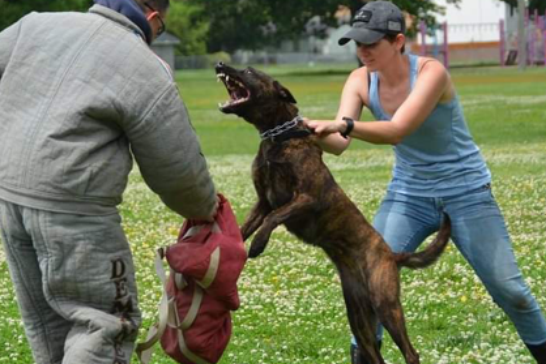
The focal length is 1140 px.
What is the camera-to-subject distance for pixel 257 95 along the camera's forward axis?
6064mm

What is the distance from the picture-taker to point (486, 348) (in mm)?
7921

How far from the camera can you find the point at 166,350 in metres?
6.06

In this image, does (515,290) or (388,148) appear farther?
(388,148)

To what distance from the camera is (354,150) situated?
27.3 m

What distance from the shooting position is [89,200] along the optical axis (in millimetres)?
5484

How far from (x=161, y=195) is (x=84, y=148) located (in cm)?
53

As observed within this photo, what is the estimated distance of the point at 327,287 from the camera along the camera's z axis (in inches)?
406

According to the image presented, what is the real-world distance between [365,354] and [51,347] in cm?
185

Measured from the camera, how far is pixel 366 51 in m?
6.43

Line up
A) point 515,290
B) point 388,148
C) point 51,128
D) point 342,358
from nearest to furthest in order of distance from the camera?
point 51,128 < point 515,290 < point 342,358 < point 388,148

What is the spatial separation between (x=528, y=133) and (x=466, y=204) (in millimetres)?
22692

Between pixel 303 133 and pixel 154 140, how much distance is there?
39.6 inches

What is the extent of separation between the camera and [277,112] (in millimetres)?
6176

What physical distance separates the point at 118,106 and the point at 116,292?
0.95 meters

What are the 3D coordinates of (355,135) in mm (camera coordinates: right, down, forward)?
(446, -253, 6166)

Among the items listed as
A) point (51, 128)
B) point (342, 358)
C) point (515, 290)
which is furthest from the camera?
point (342, 358)

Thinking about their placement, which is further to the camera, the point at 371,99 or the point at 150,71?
the point at 371,99

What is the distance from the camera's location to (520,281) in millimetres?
6627

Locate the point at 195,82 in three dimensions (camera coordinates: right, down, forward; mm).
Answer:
(-4862, -6213, 71021)

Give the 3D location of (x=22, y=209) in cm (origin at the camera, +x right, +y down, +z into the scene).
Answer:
(-122, 13, 550)

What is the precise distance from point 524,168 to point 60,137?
16113mm

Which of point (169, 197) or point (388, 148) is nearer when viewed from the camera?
point (169, 197)
